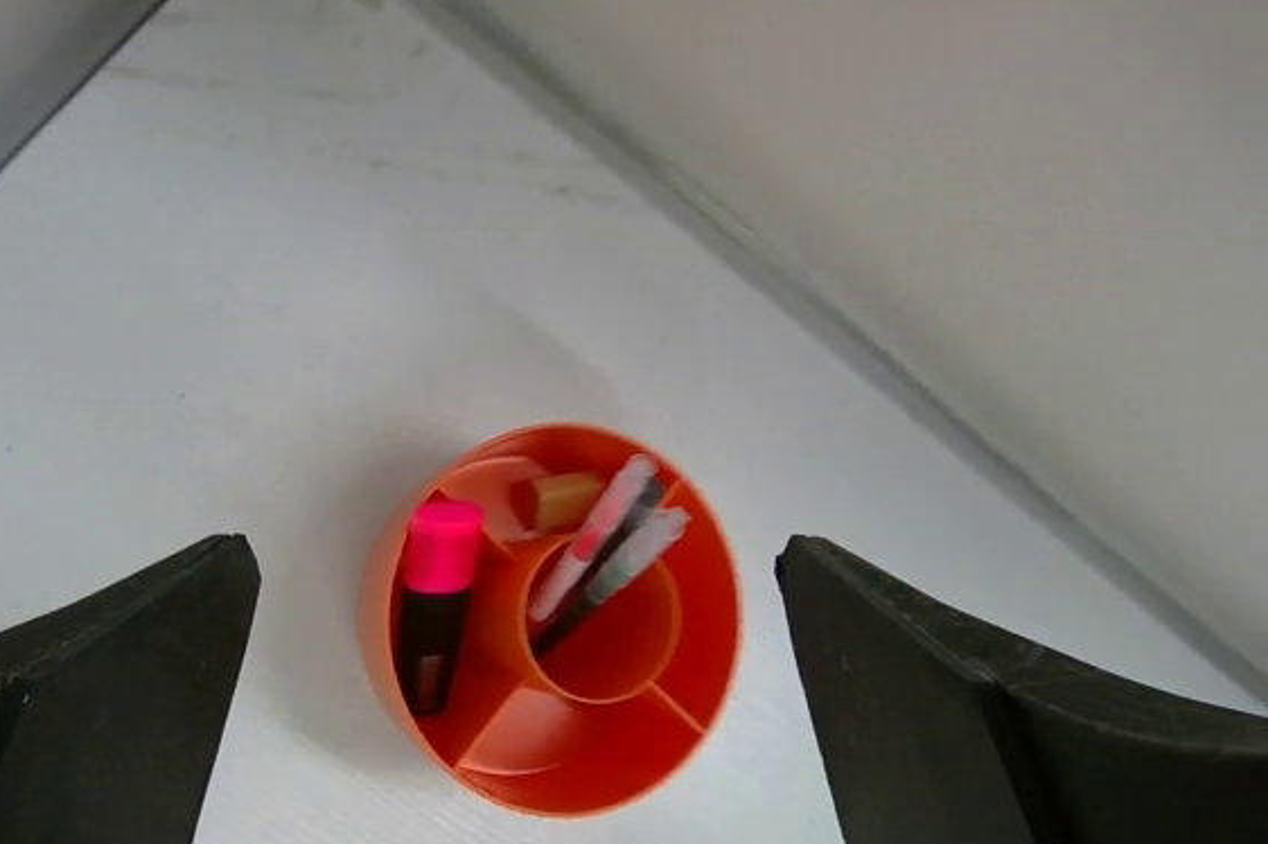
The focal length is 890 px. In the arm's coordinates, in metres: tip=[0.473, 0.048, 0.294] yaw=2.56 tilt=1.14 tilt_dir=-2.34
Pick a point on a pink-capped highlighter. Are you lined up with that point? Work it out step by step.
Pink-capped highlighter: pixel (434, 603)
Where the gripper would land, going straight down: (312, 615)
Gap right in the image: about 0.032 m
Gap up in the image: about 0.002 m
Image right, in the arm's axes = (cos(yaw), sin(yaw)) = (cos(2.56), sin(2.56)) = (-0.836, 0.549)
Image up, in the arm's axes = (-sin(yaw), cos(yaw)) = (-0.549, -0.836)
Move = gap right * image right + gap up * image up = 0.032 * (-0.836, 0.549) + 0.002 * (-0.549, -0.836) = (-0.028, 0.016) m
Target = tip + move = (0.473, 0.048) + (-0.028, 0.016) = (0.445, 0.064) m
Distance to move = sqrt((-0.028)^2 + 0.016^2) = 0.032 m
Lined up (within 0.02 m)? 0.032 >= 0.02, so no
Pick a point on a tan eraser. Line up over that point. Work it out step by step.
Tan eraser: pixel (553, 499)
Where the gripper would land, going straight down: (312, 615)
Gap right in the image: about 0.094 m
Gap up in the image: about 0.050 m
Image right, in the arm's axes = (cos(yaw), sin(yaw)) = (cos(2.56), sin(2.56)) = (-0.836, 0.549)
Image up, in the arm's axes = (-sin(yaw), cos(yaw)) = (-0.549, -0.836)
Move = gap right * image right + gap up * image up = 0.094 * (-0.836, 0.549) + 0.050 * (-0.549, -0.836) = (-0.106, 0.010) m
Target = tip + move = (0.473, 0.048) + (-0.106, 0.010) = (0.367, 0.058) m
Distance to move = sqrt((-0.106)^2 + 0.010^2) = 0.106 m
Already lined up (within 0.02 m)? 0.106 >= 0.02, so no
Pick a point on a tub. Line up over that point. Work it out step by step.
Tub: pixel (693, 693)
Where the gripper would land, going straight down: (312, 615)
Gap right in the image: about 0.144 m
Gap up in the image: about -0.033 m
Image right, in the arm's axes = (cos(yaw), sin(yaw)) = (cos(2.56), sin(2.56)) = (-0.836, 0.549)
Image up, in the arm's axes = (-sin(yaw), cos(yaw)) = (-0.549, -0.836)
Move = gap right * image right + gap up * image up = 0.144 * (-0.836, 0.549) + (-0.033) * (-0.549, -0.836) = (-0.102, 0.107) m
Target = tip + move = (0.473, 0.048) + (-0.102, 0.107) = (0.371, 0.155) m
Distance to move = sqrt((-0.102)^2 + 0.107^2) = 0.148 m
Already lined up (within 0.02 m)? 0.148 >= 0.02, so no
